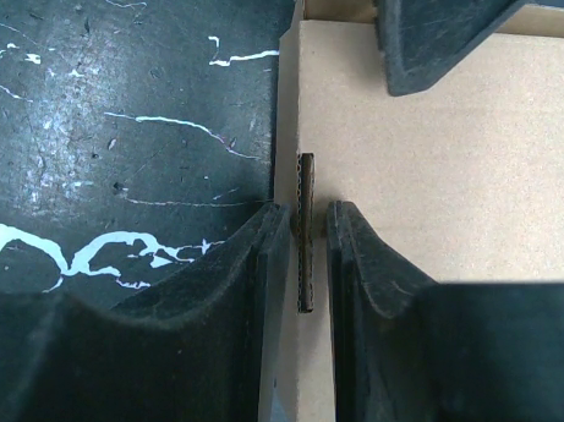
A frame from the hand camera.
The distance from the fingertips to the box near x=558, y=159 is 9 centimetres.
